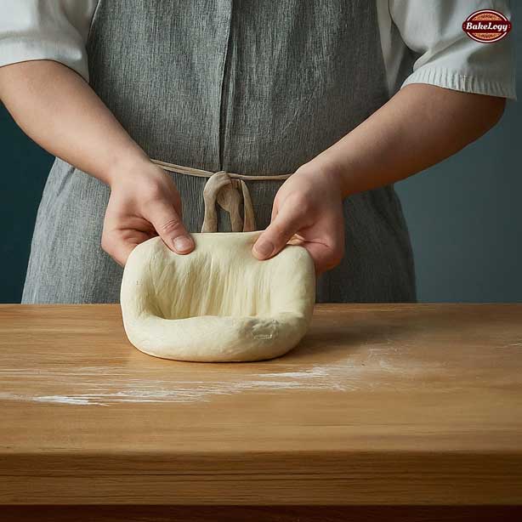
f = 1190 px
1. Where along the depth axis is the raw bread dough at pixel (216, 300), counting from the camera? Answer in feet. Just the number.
4.5
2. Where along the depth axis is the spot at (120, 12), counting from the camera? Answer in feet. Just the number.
5.2
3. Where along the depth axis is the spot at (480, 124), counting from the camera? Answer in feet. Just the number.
5.2
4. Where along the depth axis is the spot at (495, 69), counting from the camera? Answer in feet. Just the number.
5.1
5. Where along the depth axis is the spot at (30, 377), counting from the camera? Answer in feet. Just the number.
4.0
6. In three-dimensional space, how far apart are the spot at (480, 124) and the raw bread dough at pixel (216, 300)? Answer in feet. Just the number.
1.5
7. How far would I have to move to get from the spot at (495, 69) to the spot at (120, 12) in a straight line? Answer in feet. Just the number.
1.6
